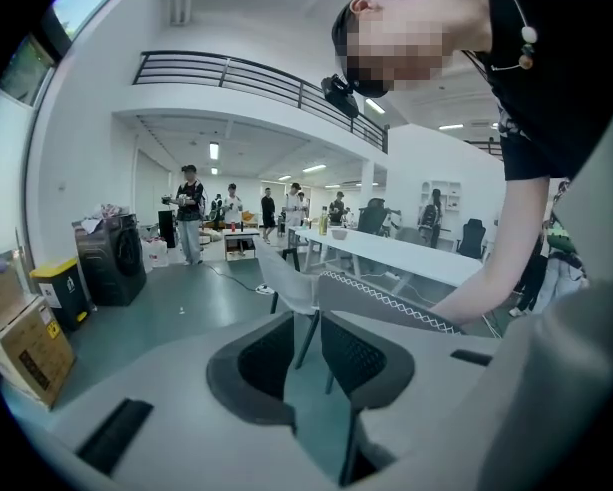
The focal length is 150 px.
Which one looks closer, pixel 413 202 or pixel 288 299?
pixel 288 299

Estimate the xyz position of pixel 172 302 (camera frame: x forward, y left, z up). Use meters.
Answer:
(1.135, 1.305, -0.572)

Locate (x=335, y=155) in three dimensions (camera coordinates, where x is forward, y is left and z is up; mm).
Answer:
(3713, -804, 2468)

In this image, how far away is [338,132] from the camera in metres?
2.616

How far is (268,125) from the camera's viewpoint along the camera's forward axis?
2.024 metres

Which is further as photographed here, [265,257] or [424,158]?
[424,158]

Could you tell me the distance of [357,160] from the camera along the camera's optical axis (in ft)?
12.852

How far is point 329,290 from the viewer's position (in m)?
0.301

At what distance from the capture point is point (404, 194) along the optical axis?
3.347 m

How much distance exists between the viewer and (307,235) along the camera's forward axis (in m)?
1.034

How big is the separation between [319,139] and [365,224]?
1.861 meters

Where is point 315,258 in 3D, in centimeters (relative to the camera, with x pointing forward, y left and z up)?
(307.0, -18.5, -26.7)

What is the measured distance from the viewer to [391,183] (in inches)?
143.15

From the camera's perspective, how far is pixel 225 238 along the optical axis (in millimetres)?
2145

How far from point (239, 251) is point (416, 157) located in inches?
179.13

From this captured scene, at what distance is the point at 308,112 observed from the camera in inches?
85.64

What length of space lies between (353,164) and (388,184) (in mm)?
1276

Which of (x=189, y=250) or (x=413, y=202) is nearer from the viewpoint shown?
(x=189, y=250)

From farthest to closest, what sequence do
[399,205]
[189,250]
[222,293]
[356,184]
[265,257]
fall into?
[356,184], [399,205], [189,250], [222,293], [265,257]

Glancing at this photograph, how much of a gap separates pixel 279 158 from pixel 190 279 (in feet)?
13.007

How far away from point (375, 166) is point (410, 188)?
114.8 cm

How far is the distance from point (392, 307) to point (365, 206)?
391.8cm

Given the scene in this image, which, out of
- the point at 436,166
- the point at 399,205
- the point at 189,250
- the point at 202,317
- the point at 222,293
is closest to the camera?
the point at 202,317
